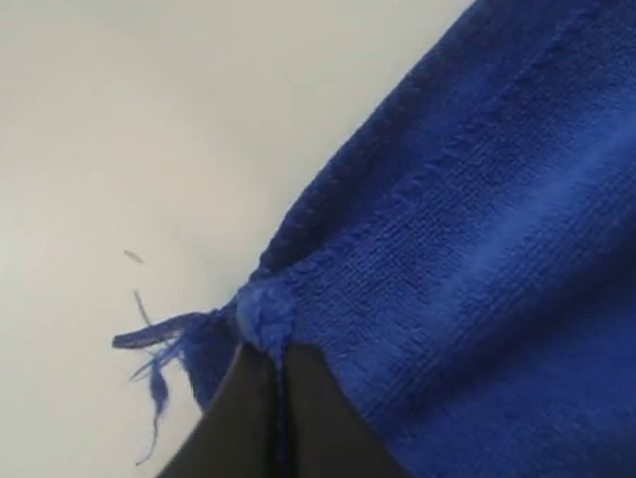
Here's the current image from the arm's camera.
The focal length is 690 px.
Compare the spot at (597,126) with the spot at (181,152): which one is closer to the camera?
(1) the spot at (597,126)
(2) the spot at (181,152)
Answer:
1
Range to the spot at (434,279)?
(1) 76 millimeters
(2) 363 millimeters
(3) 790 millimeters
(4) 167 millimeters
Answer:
4
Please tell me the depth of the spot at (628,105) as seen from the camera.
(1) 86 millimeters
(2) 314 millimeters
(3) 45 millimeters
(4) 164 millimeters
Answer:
4
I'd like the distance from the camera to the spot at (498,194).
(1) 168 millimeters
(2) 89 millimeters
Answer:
1
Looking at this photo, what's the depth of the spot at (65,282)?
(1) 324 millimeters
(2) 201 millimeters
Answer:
2
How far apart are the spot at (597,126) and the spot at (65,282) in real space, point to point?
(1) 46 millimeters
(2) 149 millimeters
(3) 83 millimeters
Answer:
2
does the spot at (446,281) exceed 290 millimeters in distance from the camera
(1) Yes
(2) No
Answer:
2
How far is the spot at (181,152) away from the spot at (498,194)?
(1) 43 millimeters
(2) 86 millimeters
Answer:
2
